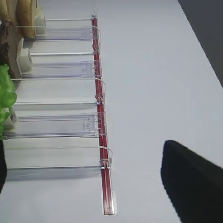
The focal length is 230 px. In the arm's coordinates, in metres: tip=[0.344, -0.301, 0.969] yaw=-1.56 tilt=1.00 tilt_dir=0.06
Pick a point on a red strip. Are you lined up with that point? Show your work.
Red strip: at (100, 117)
Going straight down, the gripper lands at: (93, 213)
Offset right in the picture ≈ 0.013 m
Offset up in the picture ≈ 0.132 m
Picture right, in the arm's axes = (cos(yaw), sin(yaw)) = (cos(-1.56), sin(-1.56)) = (0.011, -1.000)
Picture up, in the arm's axes = (-sin(yaw), cos(yaw)) = (1.000, 0.011)
Move = offset right * picture right + offset up * picture up = 0.013 * (0.011, -1.000) + 0.132 * (1.000, 0.011) = (0.132, -0.012) m
New position = tip + move = (0.344, -0.301) + (0.132, -0.012) = (0.476, -0.313) m
Length of the move = sqrt(0.132^2 + (-0.012)^2) = 0.133 m
Lined up (within 0.02 m)? 0.133 >= 0.02, so no
